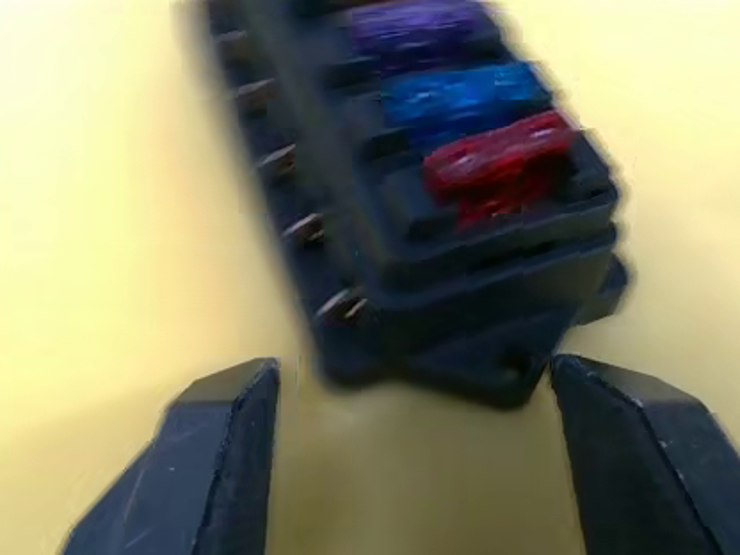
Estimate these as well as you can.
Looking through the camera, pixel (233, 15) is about 14 cm away.
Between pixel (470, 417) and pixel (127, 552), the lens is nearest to pixel (127, 552).
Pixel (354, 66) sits 11 cm from the camera.
